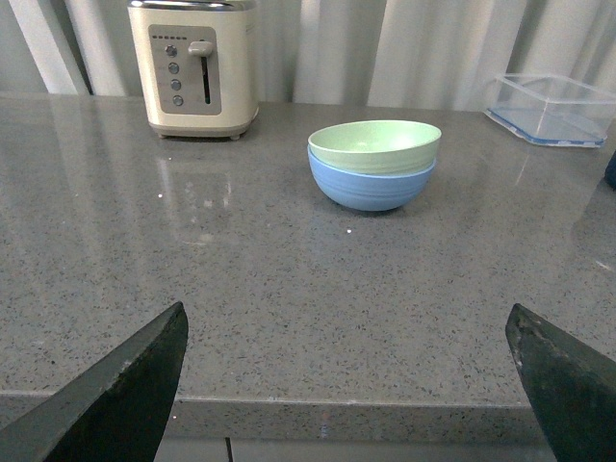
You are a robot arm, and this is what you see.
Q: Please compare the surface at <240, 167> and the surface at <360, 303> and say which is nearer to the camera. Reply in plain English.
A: Looking at the surface at <240, 167> and the surface at <360, 303>, what sits nearer the lens is the surface at <360, 303>.
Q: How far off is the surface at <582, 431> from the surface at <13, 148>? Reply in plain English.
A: The segment joining the surface at <13, 148> and the surface at <582, 431> has a length of 26.6 in.
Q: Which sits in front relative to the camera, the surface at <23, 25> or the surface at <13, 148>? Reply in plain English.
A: Of the surface at <13, 148> and the surface at <23, 25>, the one nearer the lens is the surface at <13, 148>.
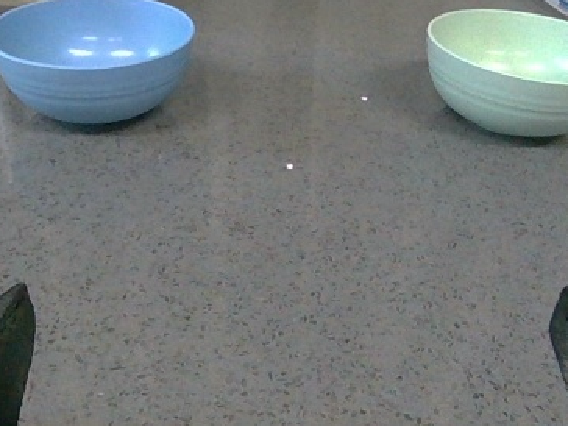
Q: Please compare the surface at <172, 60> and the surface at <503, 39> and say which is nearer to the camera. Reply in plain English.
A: Looking at the surface at <172, 60> and the surface at <503, 39>, what sits nearer the lens is the surface at <172, 60>.
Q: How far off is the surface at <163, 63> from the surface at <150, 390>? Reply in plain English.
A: The segment joining the surface at <150, 390> and the surface at <163, 63> has a length of 8.1 in.
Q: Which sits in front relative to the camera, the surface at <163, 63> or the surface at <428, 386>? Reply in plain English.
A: Of the surface at <428, 386> and the surface at <163, 63>, the one nearer the lens is the surface at <428, 386>.
